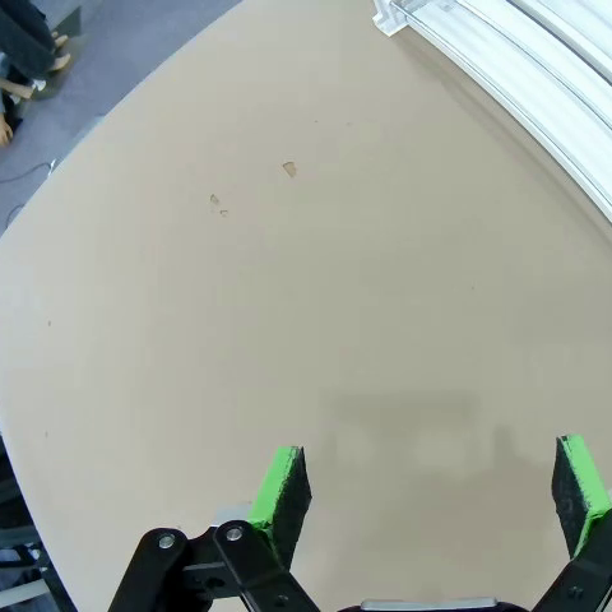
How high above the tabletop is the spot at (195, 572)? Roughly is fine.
about 17 cm
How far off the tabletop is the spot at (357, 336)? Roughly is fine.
about 0 cm
